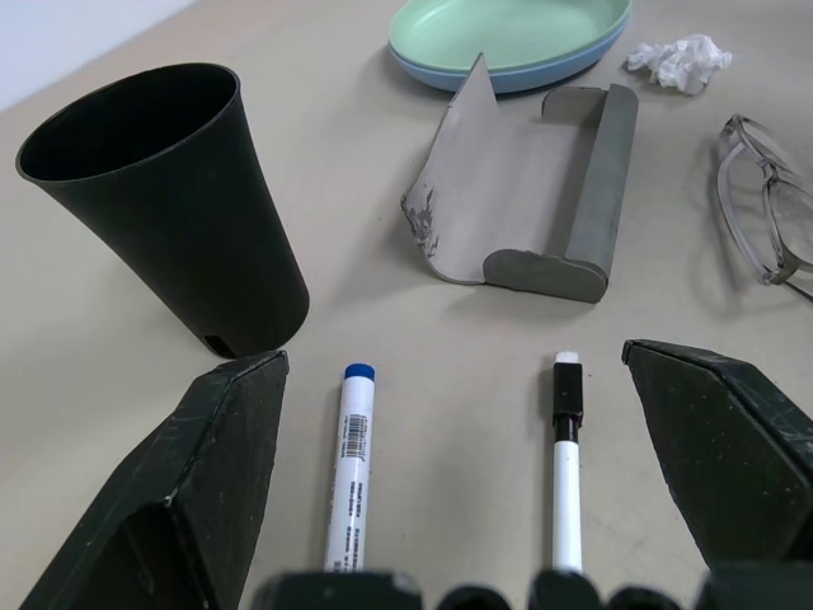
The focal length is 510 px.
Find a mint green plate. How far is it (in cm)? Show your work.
Location: (438, 34)
Opposite edges: (390, 36), (606, 36)
Span in the image = 606 - 390 = 216 px
Actual span ≈ 16.3 cm
Depth = focal length * actual span / span in the image = 510 * 16.3 / 216 = 38.5 cm
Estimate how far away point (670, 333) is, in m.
0.208
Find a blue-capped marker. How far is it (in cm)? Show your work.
Location: (351, 475)
Opposite edges: (335, 466), (368, 469)
Span in the image = sqrt((368 - 335)^2 + (469 - 466)^2) = 33 px
Actual span ≈ 1.2 cm
Depth = focal length * actual span / span in the image = 510 * 1.2 / 33 = 18.5 cm
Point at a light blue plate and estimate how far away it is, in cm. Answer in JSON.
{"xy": [506, 81], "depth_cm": 33.2}
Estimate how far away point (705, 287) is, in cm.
21.9
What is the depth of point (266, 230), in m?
0.201
